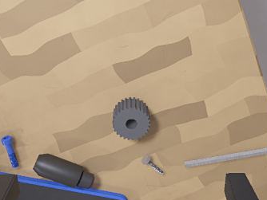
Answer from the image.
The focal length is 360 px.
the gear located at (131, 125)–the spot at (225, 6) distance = 12.4 cm
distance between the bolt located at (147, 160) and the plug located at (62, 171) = 7.6 cm
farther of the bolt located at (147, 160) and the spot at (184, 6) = the bolt located at (147, 160)
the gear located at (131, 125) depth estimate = 31.1 cm
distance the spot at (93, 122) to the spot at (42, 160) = 5.4 cm
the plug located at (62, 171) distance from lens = 32.4 cm
